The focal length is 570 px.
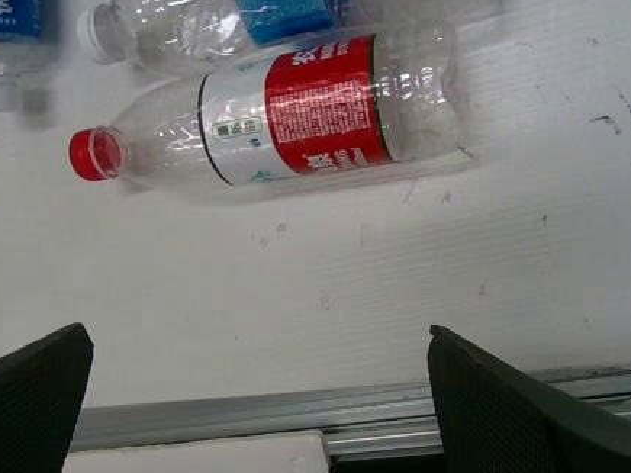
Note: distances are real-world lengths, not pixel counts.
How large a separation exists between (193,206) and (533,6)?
220mm

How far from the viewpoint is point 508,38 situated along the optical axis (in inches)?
11.72

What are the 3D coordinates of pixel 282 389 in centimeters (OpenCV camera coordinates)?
(-2.2, 10.0, 36.5)

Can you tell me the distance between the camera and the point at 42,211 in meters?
0.399

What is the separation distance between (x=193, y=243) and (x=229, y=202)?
0.125 ft

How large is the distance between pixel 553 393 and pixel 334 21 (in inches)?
8.80

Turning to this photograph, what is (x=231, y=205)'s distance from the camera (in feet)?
1.165

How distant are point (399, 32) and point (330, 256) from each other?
132 mm

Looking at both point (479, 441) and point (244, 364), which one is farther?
point (244, 364)

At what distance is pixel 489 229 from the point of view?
315 millimetres

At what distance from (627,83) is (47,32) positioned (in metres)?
0.347

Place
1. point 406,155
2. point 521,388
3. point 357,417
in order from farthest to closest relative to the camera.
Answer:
point 357,417, point 406,155, point 521,388

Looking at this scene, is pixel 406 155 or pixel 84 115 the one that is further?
pixel 84 115

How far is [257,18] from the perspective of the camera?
27.9 centimetres

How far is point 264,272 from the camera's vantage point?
35.6cm

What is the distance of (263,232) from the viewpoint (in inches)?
13.85

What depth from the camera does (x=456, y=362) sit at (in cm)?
12.6

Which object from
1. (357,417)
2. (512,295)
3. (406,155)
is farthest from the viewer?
(357,417)

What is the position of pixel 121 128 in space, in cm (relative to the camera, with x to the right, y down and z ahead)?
(-11.1, -6.2, 32.2)

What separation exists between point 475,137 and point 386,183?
0.173ft

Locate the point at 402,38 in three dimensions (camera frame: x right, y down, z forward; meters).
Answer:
(0.039, -0.090, 0.266)

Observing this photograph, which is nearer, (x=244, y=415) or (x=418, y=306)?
(x=418, y=306)

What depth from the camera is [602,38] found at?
28.6cm
